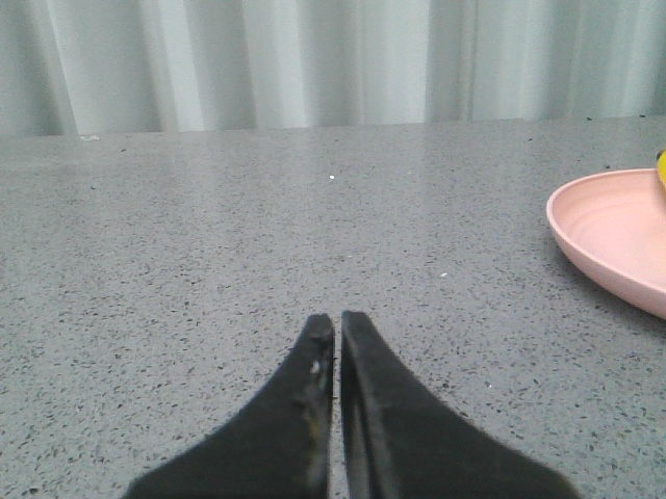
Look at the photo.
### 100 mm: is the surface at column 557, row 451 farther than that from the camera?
yes

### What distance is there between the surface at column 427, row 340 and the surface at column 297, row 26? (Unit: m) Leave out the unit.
0.507

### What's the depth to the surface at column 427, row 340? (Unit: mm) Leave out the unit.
252

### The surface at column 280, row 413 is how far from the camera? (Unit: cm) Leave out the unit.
7.2

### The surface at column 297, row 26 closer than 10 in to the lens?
no

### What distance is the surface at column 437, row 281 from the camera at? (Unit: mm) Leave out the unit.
302

